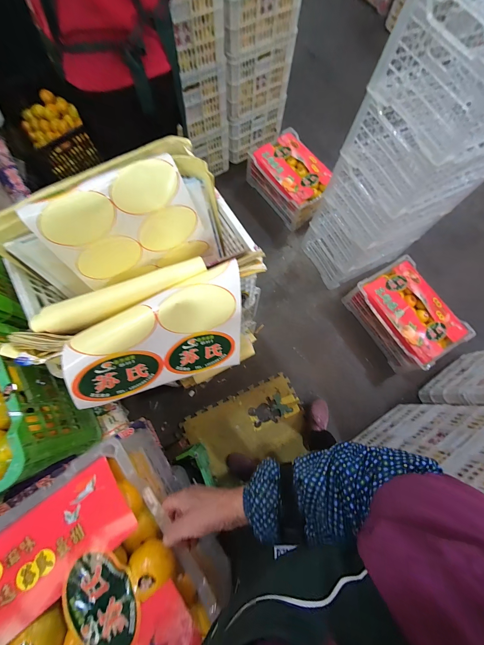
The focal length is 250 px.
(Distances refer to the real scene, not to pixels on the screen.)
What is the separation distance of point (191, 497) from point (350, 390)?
121.1 centimetres

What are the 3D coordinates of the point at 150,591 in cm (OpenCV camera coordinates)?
(-12.4, 36.4, 34.2)

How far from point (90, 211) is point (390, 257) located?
1.559 metres

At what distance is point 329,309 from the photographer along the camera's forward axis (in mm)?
1496

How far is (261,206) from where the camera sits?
1735 mm

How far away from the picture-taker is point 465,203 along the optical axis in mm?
1842

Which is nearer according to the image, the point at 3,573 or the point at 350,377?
the point at 3,573

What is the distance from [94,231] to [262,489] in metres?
0.566

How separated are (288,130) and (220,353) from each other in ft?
5.907

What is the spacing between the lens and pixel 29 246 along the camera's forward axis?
20.22 inches

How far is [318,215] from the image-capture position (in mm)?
1327

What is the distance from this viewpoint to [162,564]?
0.364 meters

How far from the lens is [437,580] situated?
0.464 feet

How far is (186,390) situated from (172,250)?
3.008 feet

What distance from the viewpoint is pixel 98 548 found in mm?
357

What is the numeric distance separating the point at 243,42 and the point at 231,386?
1.723 metres

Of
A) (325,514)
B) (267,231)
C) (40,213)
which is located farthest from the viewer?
(267,231)

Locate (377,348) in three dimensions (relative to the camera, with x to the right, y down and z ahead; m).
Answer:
(0.770, 0.146, 1.434)

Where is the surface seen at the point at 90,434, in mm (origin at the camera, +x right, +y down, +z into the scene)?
(-355, 261, 593)

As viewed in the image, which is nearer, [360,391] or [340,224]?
[340,224]

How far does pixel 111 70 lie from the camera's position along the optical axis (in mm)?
794

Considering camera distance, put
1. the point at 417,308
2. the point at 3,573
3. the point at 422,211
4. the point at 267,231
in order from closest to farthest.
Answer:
the point at 3,573 → the point at 422,211 → the point at 417,308 → the point at 267,231

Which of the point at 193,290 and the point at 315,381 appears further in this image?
the point at 315,381
